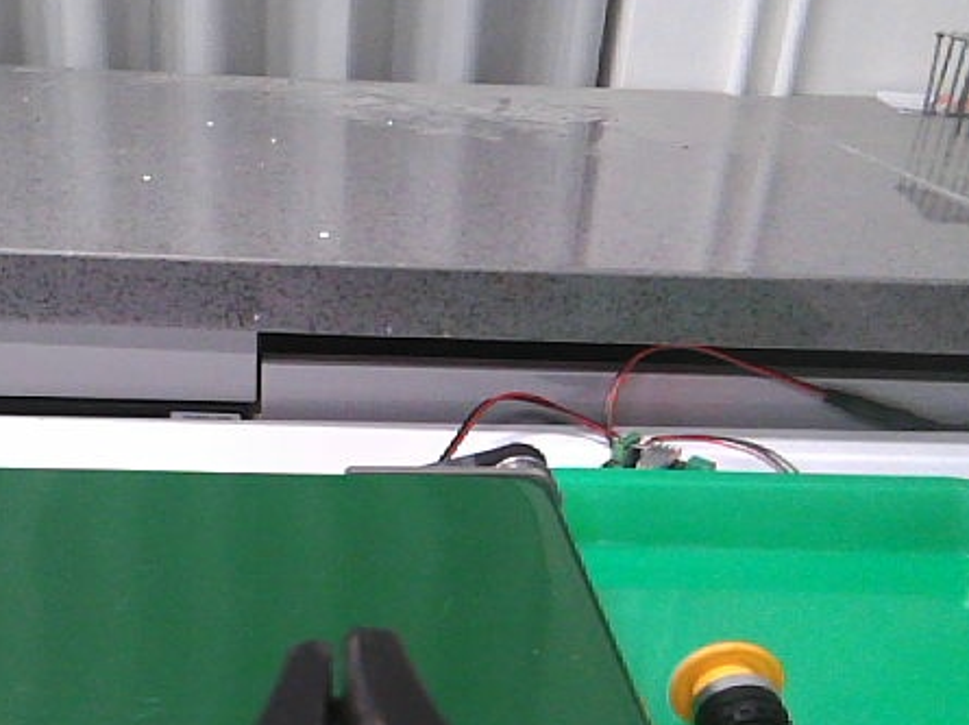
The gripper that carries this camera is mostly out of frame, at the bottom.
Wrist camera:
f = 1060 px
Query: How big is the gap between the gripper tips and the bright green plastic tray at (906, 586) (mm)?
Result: Approximately 387 mm
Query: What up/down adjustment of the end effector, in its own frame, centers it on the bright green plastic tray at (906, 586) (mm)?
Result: Down by 140 mm
